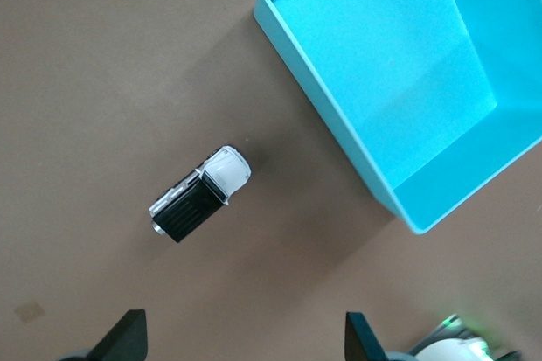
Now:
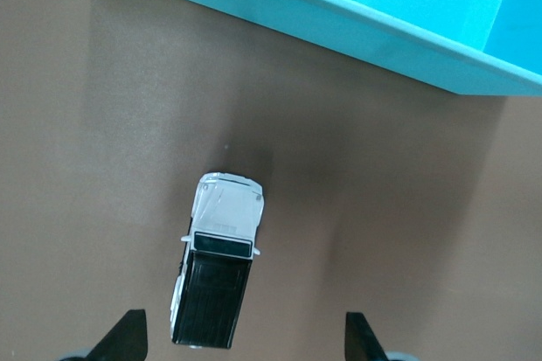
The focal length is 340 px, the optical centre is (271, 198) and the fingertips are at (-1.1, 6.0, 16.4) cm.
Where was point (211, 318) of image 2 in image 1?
[182, 219]
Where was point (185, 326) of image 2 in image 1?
[165, 214]
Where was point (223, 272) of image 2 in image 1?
[206, 200]
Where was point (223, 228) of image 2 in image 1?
[219, 179]
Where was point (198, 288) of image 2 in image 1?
[188, 199]
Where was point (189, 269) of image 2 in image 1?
[189, 187]
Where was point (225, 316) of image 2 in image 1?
[190, 224]
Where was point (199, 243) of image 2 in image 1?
[203, 177]
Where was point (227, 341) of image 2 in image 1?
[180, 238]
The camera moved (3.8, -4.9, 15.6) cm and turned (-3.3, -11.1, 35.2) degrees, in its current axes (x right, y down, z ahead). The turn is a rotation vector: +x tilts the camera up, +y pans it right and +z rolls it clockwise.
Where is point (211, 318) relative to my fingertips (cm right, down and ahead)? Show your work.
Match in image 1: (182, 219)
Lens distortion: small
Without the rotation = (182, 219) rotated by (3.3, 11.1, -35.2) degrees = (268, 227)
Shift in y = 227 − 318 = -91 px
Pixels from centre = 227 − 198 = 29 px
Depth = (focal length × move down − pixels from centre × move ahead) / shift = (340 × (-4.9) − 29 × 15.6) / (-91) = (-1666 − 452.4) / (-91) = -2118.4 / (-91) = 23.3 cm
Right of the camera = (x − centre x) × depth / focal length = (211 − 271) × 23.3 / 340 = -4.1 cm
Down from the camera = (y − centre y) × depth / focal length = (318 − 198) × 23.3 / 340 = 8.2 cm
From the fingertips = (right, down, depth) − fingertips = (-4.1, 8.2, 23.3) − (-1.1, 6.0, 16.4) = (-3.0, 2.2, 6.9) cm
If I closed now, would that point be between the fingertips? no
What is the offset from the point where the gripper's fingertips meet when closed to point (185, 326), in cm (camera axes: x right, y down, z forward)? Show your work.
Match in image 1: (165, 214)
Lens distortion: small
Without the rotation = (165, 214) rotated by (3.3, 11.1, -35.2) degrees = (252, 232)
Shift in y = 232 − 326 = -94 px
Pixels from centre = 232 − 198 = 34 px
Depth = (focal length × move down − pixels from centre × move ahead) / shift = (340 × (-4.9) − 34 × 15.6) / (-94) = (-1666 − 530.4) / (-94) = -2196.4 / (-94) = 23.4 cm
Right of the camera = (x − centre x) × depth / focal length = (185 − 271) × 23.4 / 340 = -5.9 cm
Down from the camera = (y − centre y) × depth / focal length = (326 − 198) × 23.4 / 340 = 8.8 cm
From the fingertips = (right, down, depth) − fingertips = (-5.9, 8.8, 23.4) − (-1.1, 6.0, 16.4) = (-4.8, 2.8, 7.0) cm
If I closed now, would that point be between the fingertips? no
